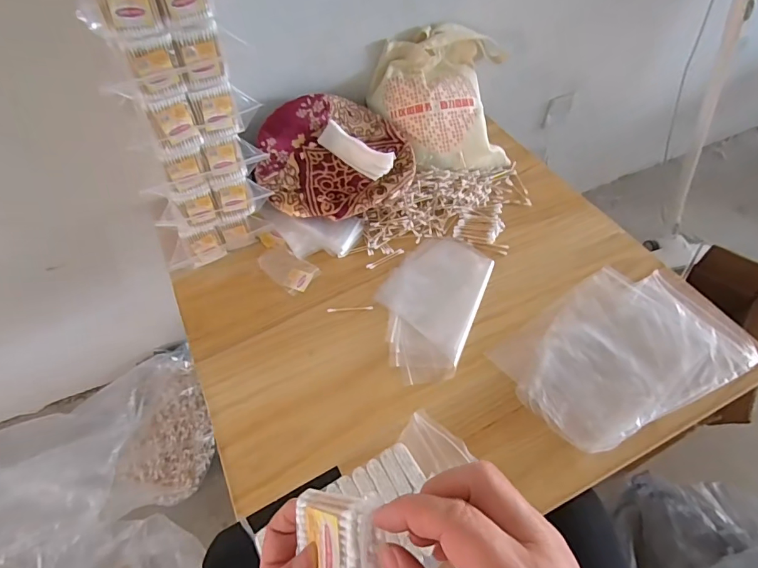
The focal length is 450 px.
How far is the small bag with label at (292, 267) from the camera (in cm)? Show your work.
Edge pixels: (263, 253), (310, 284)
Actual size ≈ 9.9 cm
Size in pixels = √((310 − 263)² + (284 − 253)²) = 56 px
Distance from the camera = focal length × actual size ÷ size in pixels = 450 × 9.9 ÷ 56 = 79.6 cm
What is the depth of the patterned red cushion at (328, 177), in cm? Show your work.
Edge pixels: (254, 170), (416, 170)
Actual size ≈ 30.1 cm
Size in pixels = 416 − 254 = 162 px
Distance from the camera = focal length × actual size ÷ size in pixels = 450 × 30.1 ÷ 162 = 83.6 cm
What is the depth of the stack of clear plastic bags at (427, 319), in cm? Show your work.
Edge pixels: (461, 242), (407, 384)
Actual size ≈ 24.9 cm
Size in pixels = √((461 − 407)² + (384 − 242)²) = 152 px
Distance from the camera = focal length × actual size ÷ size in pixels = 450 × 24.9 ÷ 152 = 73.7 cm
